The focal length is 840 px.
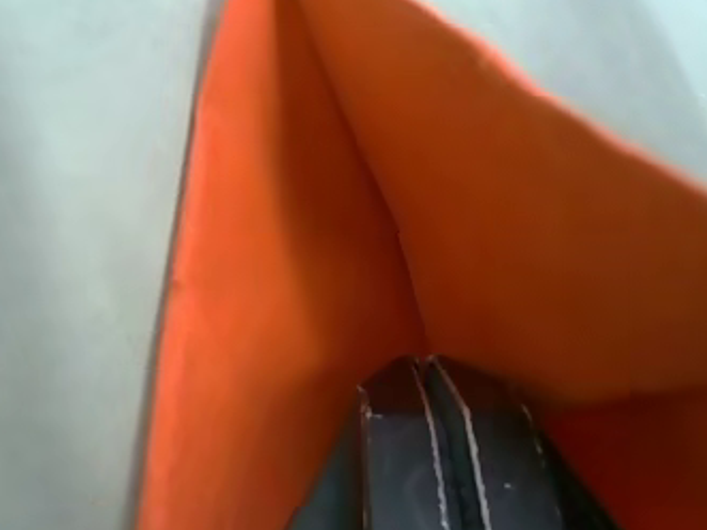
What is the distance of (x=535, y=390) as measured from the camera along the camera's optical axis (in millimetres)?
88

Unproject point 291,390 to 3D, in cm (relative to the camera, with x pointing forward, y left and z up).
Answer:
(8.9, 0.7, -1.3)

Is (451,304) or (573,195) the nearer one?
(573,195)

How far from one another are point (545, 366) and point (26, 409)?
0.167 feet

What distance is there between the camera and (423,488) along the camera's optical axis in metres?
0.07

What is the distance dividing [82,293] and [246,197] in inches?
0.88

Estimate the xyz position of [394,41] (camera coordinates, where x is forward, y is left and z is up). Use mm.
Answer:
(105, -5, 27)

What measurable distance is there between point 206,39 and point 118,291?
4.1 centimetres

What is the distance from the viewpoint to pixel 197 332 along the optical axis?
8.7cm

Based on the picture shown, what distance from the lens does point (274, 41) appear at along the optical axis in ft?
0.38

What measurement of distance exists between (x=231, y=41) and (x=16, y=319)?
4.9cm

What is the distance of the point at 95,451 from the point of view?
0.261 feet

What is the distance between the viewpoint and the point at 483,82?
91mm

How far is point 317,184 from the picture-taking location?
0.10 metres

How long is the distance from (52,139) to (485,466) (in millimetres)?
59

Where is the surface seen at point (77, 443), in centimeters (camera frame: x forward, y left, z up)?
(7.9, 2.6, -1.7)

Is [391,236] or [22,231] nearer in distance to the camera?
[22,231]

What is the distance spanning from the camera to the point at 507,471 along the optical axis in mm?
69

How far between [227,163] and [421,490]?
4.9 cm

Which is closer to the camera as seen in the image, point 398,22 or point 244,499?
point 244,499

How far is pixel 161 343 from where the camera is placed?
8.8 centimetres
